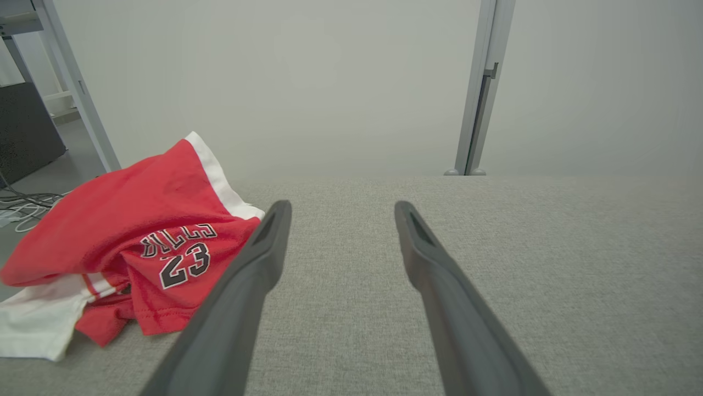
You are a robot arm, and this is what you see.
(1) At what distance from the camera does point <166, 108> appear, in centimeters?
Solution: The depth is 68.1 centimeters.
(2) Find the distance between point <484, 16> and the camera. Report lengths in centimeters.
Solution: Its depth is about 53.8 centimeters.
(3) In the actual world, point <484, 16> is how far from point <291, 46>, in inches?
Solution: That's roughly 16.2 inches.
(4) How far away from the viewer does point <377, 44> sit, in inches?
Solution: Looks like 22.7 inches.
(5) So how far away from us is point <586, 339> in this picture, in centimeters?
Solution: 18.1 centimeters.
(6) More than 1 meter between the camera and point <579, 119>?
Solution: no
